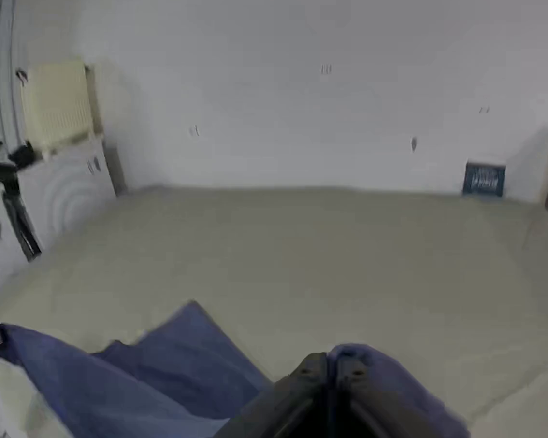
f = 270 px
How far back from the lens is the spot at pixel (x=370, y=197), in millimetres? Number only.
966
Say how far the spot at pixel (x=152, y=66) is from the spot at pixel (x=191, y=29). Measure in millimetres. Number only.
285
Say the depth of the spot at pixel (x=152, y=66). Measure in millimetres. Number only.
1188
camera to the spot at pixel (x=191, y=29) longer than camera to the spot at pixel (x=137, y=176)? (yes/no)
No
